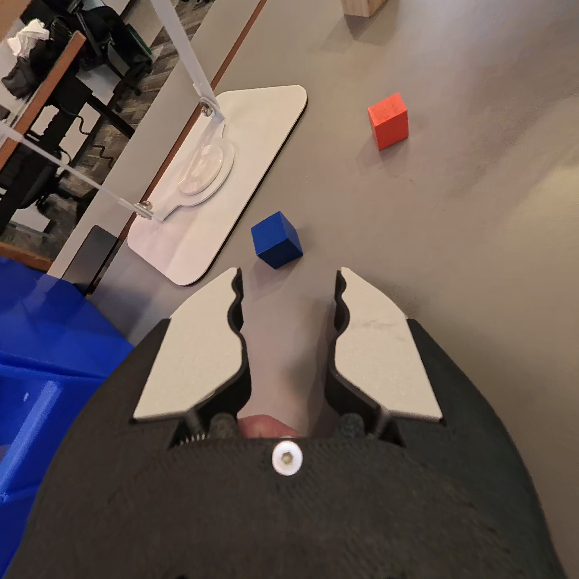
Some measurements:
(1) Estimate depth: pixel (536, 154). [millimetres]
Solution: Around 129 millimetres.
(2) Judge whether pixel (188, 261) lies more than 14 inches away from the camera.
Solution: no
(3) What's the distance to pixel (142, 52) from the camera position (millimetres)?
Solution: Around 3127 millimetres.
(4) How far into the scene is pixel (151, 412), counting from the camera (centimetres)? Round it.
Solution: Depth: 6 centimetres.
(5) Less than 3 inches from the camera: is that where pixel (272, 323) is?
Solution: no
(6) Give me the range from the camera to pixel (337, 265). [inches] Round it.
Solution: Roughly 6 inches.
